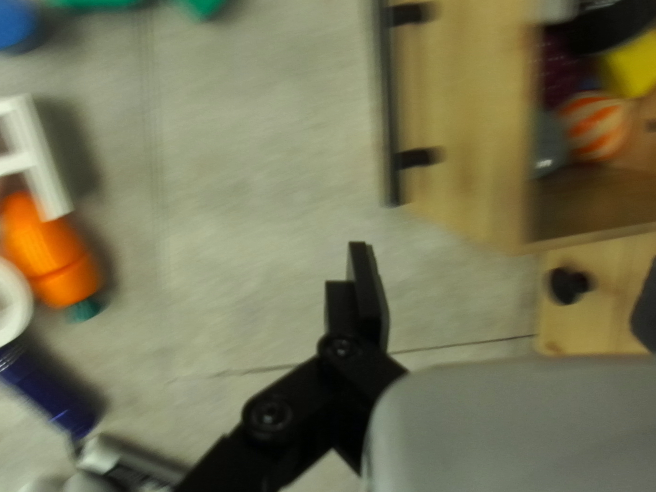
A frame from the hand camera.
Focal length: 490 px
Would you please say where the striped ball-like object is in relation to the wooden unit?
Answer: Inside the wooden unit
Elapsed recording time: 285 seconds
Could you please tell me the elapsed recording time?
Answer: 285 seconds
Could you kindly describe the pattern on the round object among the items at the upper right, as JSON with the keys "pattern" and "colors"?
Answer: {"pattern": "striped", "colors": ["orange", "white"]}
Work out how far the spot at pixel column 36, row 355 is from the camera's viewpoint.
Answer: Approximately 310 millimeters
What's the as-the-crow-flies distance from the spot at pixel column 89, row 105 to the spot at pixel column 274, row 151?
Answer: Approximately 117 millimeters
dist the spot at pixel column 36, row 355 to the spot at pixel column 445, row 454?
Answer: Approximately 321 millimeters
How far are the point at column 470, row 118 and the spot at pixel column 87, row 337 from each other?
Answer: Approximately 274 millimeters
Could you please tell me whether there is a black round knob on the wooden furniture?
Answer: Yes, there is.
